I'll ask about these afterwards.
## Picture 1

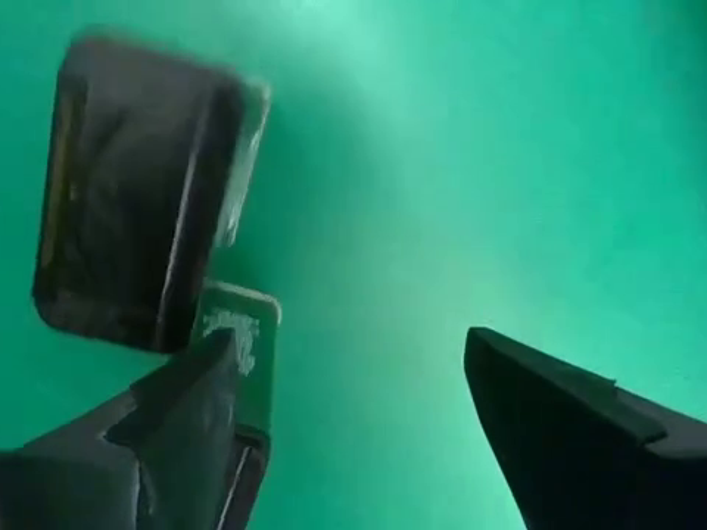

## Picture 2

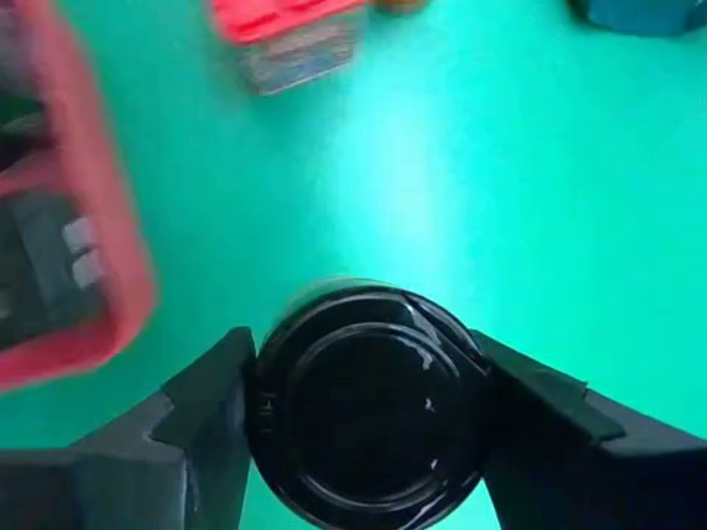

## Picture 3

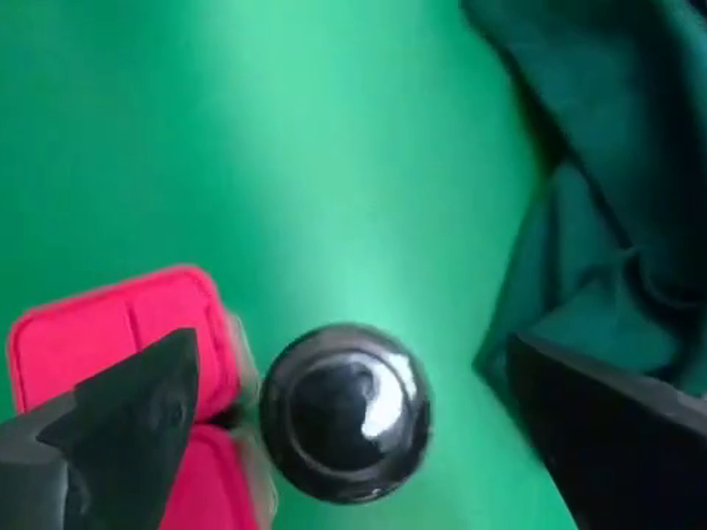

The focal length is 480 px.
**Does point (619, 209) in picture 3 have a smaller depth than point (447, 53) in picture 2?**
yes

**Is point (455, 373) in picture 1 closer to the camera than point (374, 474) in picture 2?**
no

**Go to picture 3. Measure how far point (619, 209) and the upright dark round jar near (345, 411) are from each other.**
18.1 cm

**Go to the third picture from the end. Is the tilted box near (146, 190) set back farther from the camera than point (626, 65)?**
no

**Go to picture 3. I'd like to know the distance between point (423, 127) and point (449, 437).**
16.5 cm

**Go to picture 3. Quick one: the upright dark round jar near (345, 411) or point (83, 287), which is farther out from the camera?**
point (83, 287)

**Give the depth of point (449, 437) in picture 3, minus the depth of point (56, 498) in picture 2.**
19.2 cm

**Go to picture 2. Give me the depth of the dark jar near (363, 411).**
8.2 cm

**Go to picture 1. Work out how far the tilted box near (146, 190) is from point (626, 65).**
17.0 cm

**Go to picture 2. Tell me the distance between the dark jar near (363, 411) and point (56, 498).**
5.5 cm

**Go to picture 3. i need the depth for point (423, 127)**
27.3 cm

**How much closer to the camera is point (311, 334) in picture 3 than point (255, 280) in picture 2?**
14.1 cm

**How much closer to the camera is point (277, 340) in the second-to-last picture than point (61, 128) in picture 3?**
16.7 cm

